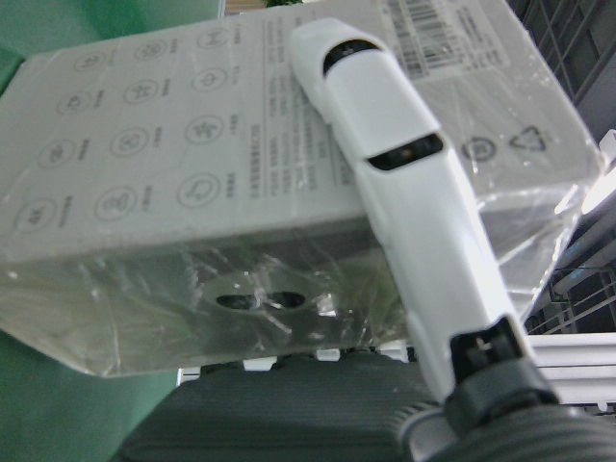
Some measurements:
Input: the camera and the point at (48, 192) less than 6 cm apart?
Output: no
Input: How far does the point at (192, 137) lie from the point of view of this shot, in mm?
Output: 103 mm
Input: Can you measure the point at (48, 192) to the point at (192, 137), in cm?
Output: 3.4 cm
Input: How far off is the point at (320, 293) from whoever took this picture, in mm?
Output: 111 mm
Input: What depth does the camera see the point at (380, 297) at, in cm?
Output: 11.4 cm
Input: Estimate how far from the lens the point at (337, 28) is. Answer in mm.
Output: 98 mm
